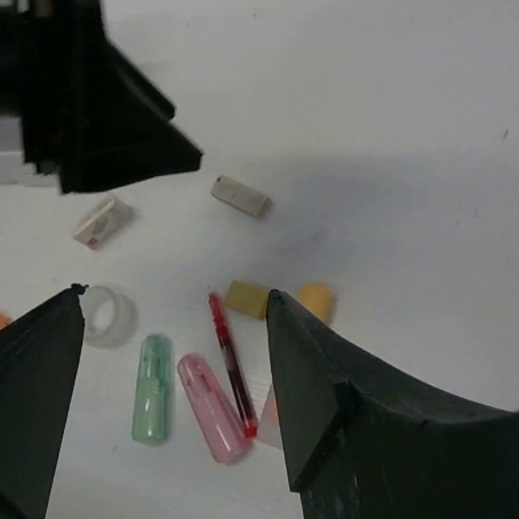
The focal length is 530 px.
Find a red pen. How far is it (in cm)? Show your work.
Location: (230, 356)
Endpoints: (213, 292), (253, 437)
Span in pixels = √((253 − 213)² + (437 − 292)²) = 150 px
True span ≈ 11.5 cm
Depth = focal length × true span ÷ span in pixels = 530 × 11.5 ÷ 150 = 40.6 cm
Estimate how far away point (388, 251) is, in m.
0.39
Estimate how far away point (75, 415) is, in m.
0.44
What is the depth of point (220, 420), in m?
0.38
